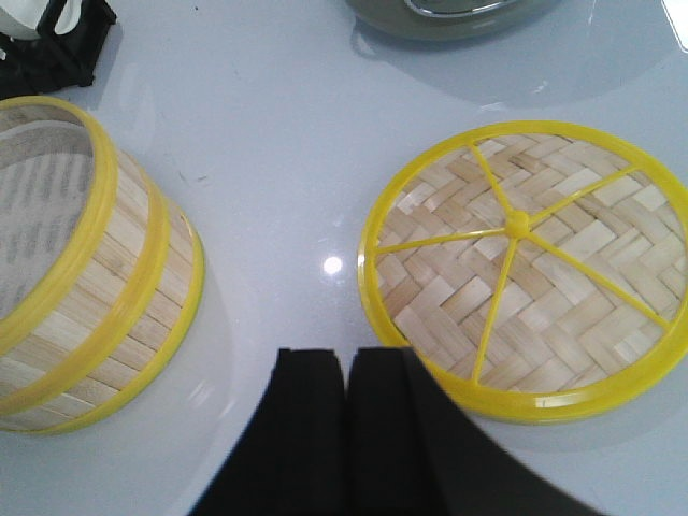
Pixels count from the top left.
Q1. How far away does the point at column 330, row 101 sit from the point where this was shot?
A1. 49.7 cm

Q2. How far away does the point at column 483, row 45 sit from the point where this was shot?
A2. 48.1 cm

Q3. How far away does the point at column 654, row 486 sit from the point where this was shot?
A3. 28.6 cm

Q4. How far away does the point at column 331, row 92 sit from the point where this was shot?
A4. 50.2 cm

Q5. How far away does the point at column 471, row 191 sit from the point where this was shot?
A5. 36.5 cm

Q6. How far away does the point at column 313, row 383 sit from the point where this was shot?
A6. 9.9 cm

